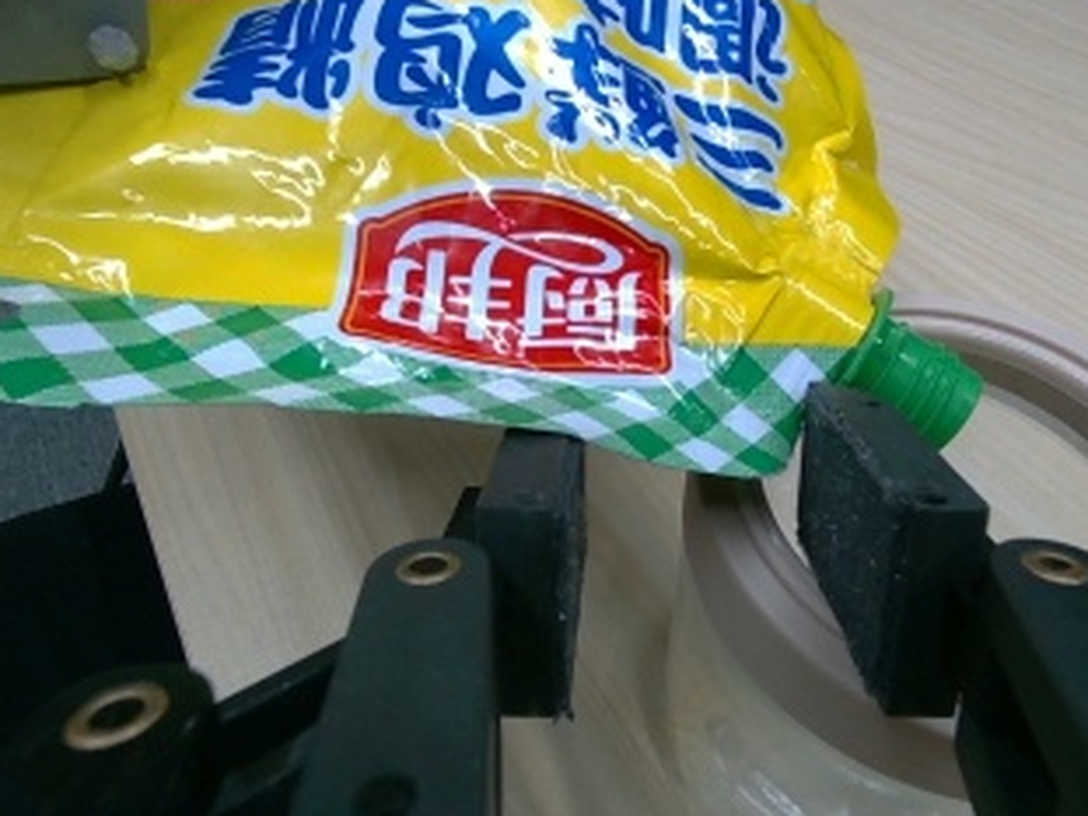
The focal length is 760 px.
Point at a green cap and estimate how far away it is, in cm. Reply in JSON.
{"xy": [900, 369], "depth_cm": 10.0}
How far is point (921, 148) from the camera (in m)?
0.354
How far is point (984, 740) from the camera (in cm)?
6.7
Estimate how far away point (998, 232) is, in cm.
31.0
